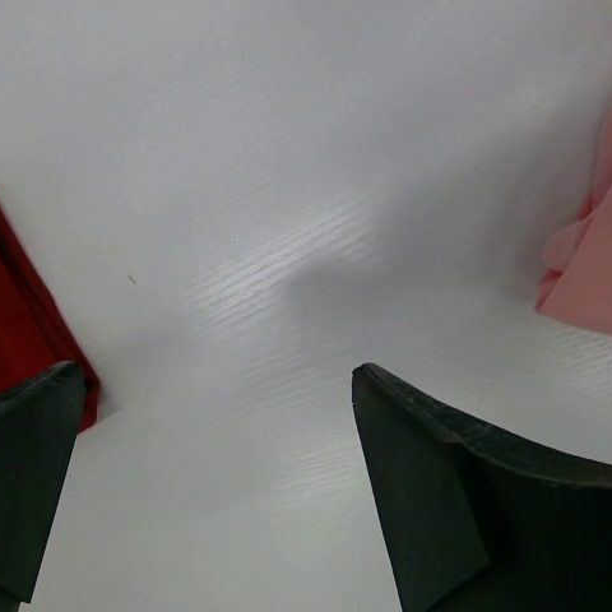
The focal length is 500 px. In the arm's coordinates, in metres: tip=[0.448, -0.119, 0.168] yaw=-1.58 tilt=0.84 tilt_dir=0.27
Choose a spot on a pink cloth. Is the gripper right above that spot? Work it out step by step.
Pink cloth: pixel (588, 290)
Where the gripper would land: (297, 317)
Gap right in the image ≈ 0.131 m
Gap up in the image ≈ 0.019 m
Image right, in the arm's axes = (cos(yaw), sin(yaw)) = (cos(-1.58), sin(-1.58)) = (-0.009, -1.000)
Image up, in the arm's axes = (-sin(yaw), cos(yaw)) = (1.000, -0.009)
Move = gap right × image right + gap up × image up = 0.131 × (-0.009, -1.000) + 0.019 × (1.000, -0.009) = (0.018, -0.131) m
New position = tip + move = (0.448, -0.119) + (0.018, -0.131) = (0.466, -0.250) m
Length of the move = √(0.018² + (-0.131)²) = 0.132 m
Lined up (within 0.02 m)? 0.132 ≥ 0.02, so no
